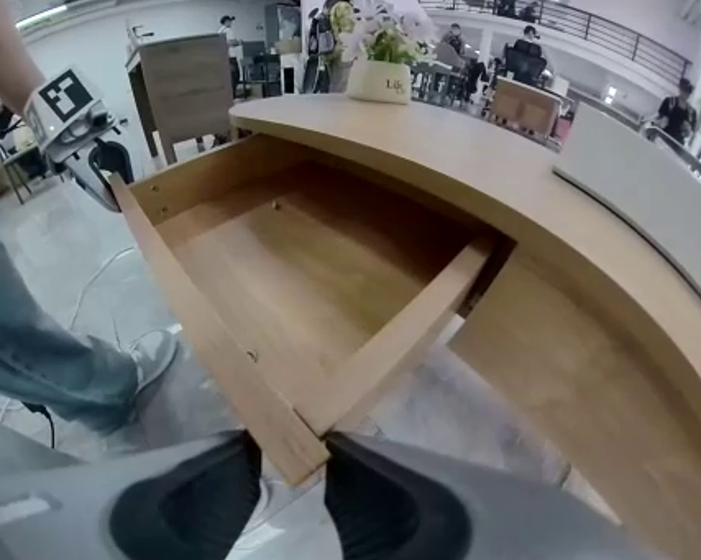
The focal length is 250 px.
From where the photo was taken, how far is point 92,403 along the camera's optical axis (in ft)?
0.79

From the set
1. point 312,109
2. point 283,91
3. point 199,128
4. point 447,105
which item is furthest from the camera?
point 283,91

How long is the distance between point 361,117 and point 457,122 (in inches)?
7.66

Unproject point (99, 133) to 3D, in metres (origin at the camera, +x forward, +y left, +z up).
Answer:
(0.199, 0.308, 0.210)

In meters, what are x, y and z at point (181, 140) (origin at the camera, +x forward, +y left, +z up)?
(1.106, 0.892, 0.827)

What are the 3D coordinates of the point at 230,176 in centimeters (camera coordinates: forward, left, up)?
(34.2, 17.6, 16.6)

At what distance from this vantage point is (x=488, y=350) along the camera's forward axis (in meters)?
0.20

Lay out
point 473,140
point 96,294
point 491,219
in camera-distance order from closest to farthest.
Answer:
point 491,219 < point 473,140 < point 96,294

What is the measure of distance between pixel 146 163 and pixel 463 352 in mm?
2297

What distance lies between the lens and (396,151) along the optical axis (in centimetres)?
17.5

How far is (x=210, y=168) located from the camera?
31.4 centimetres

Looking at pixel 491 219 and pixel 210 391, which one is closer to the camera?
pixel 491 219

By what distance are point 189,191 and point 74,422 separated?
0.58 metres

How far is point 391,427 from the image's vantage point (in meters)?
0.46

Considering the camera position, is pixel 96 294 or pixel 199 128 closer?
pixel 96 294

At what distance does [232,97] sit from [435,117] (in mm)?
1401

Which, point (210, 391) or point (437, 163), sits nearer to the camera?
point (437, 163)

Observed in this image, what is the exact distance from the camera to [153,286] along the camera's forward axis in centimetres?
61.0

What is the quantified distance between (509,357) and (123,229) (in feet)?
4.35

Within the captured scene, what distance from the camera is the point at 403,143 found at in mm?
196

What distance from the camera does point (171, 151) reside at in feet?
3.58

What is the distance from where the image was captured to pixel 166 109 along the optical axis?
0.95m

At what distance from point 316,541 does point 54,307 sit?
1.06 meters
